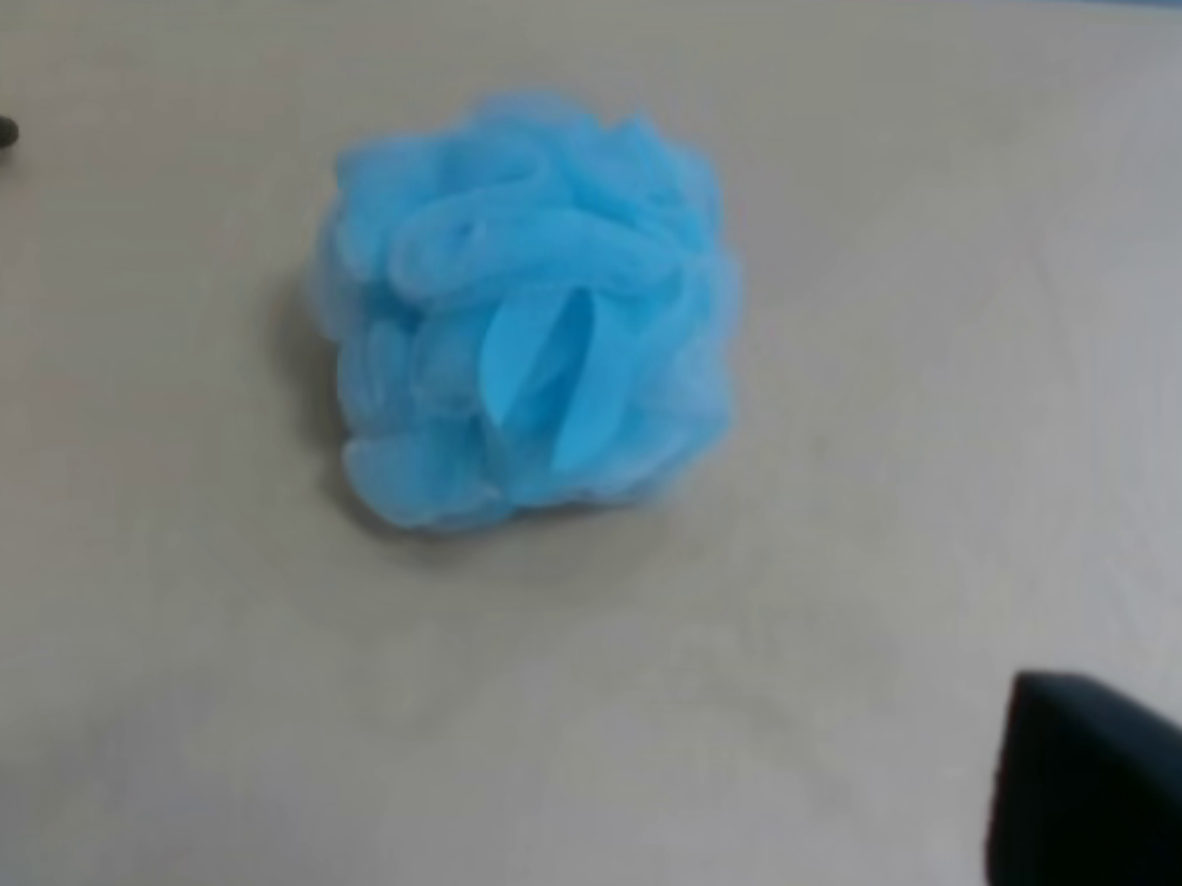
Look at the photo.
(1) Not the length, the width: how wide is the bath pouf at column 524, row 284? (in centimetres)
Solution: About 12.5 cm
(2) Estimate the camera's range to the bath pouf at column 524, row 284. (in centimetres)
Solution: About 39.9 cm
